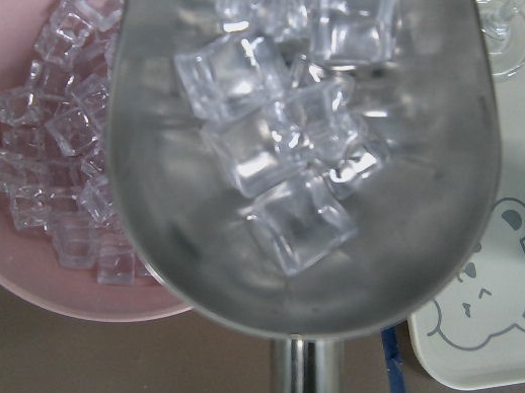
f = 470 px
Query: Quick check: width of the ice near <297, 221>?
[a] 2 inches
[b] 1 inch
[c] 4 inches
Result: [b] 1 inch
Query: What's the camera's distance to the scoop near <419, 214>?
[a] 8 inches
[b] 5 inches
[c] 4 inches
[d] 11 inches
Result: [b] 5 inches
